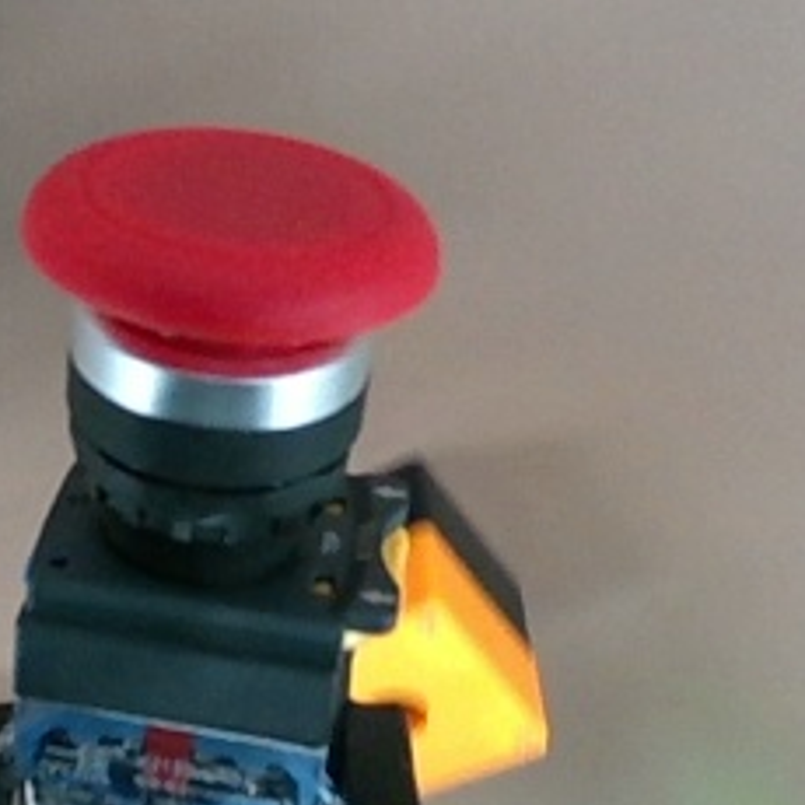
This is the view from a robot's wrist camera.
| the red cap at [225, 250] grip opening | 3.8 centimetres |
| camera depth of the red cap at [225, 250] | 12.2 centimetres |
